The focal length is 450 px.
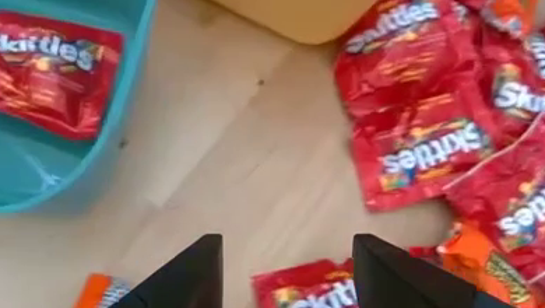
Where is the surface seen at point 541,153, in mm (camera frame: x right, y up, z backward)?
(146, 0, -254)

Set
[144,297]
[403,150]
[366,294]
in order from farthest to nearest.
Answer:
[403,150], [366,294], [144,297]

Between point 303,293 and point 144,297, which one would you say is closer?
point 144,297

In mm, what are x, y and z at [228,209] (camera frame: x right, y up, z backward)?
(-23, -29, -236)

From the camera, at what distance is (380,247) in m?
0.10

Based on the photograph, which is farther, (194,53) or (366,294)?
(194,53)

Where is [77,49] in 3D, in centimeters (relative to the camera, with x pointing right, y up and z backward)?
(-10.2, 5.4, -23.4)

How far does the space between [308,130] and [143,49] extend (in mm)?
114

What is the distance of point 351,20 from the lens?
24.9 centimetres

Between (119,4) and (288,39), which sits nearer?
(119,4)

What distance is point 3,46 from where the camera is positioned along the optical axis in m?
0.22

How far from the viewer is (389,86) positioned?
269 millimetres

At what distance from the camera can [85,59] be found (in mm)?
234

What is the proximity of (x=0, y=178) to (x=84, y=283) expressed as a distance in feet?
0.22

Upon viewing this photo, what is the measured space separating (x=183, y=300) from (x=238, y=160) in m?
0.18

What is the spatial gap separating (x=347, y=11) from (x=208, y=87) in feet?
0.28

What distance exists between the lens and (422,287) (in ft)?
0.25

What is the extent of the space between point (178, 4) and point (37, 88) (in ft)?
0.32

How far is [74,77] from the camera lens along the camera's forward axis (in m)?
0.23

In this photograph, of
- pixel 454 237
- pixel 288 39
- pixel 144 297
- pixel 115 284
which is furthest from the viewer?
pixel 288 39

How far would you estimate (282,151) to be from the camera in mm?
252

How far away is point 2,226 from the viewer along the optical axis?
20.9 centimetres

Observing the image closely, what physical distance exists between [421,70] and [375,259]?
20.4 centimetres
